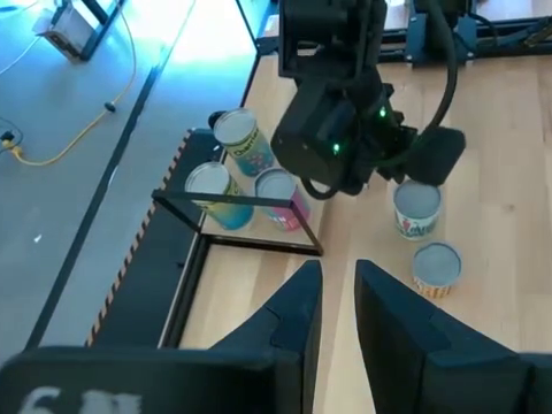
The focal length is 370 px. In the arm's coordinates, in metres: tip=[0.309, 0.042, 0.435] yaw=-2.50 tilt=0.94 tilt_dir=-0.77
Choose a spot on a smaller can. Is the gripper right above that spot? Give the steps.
Smaller can: at (437, 259)
Going straight down, the gripper lands at: (385, 408)
Gap right in the picture ≈ 0.091 m
Gap up in the picture ≈ 0.168 m
Picture right, in the arm's axes = (cos(yaw), sin(yaw)) = (cos(-2.50), sin(-2.50)) = (-0.801, -0.598)
Picture up, in the arm's axes = (-sin(yaw), cos(yaw)) = (0.598, -0.801)
Move = gap right × picture right + gap up × picture up = 0.091 × (-0.801, -0.598) + 0.168 × (0.598, -0.801) = (0.028, -0.189) m
Target = tip + move = (0.309, 0.042) + (0.028, -0.189) = (0.337, -0.147) m
Distance to move = √(0.028² + (-0.189)²) = 0.191 m
Lined up (within 0.02 m)? 0.191 ≥ 0.02, so no
